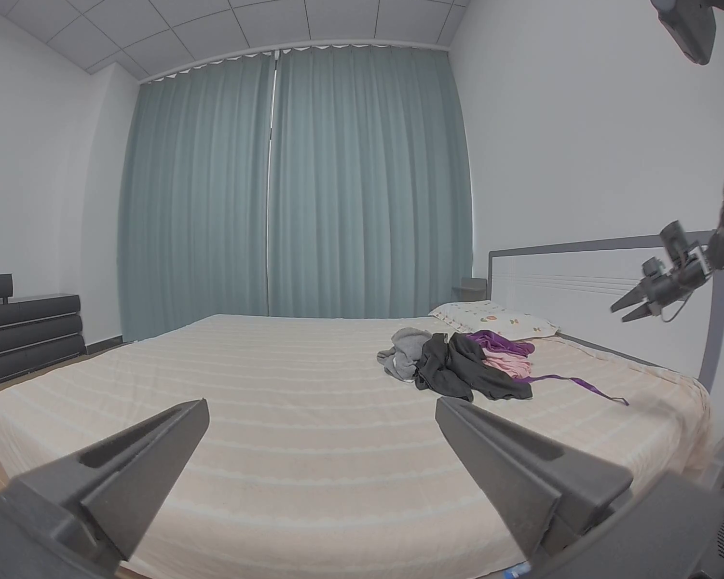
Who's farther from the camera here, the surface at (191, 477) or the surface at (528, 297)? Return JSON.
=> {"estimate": "surface at (528, 297)"}
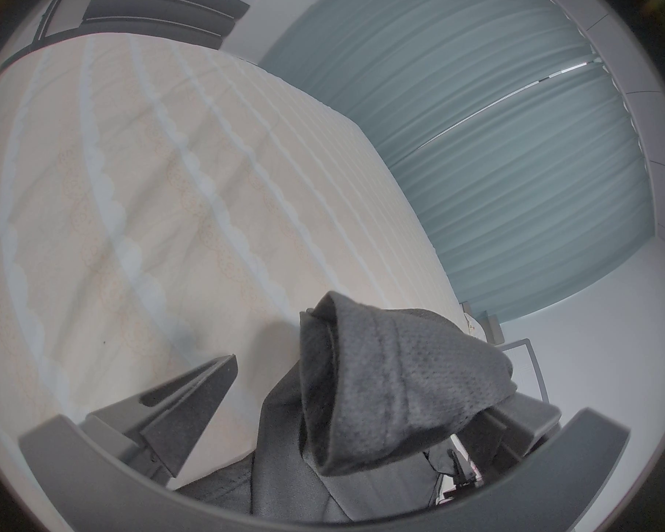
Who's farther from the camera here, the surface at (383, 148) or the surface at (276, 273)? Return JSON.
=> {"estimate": "surface at (383, 148)"}
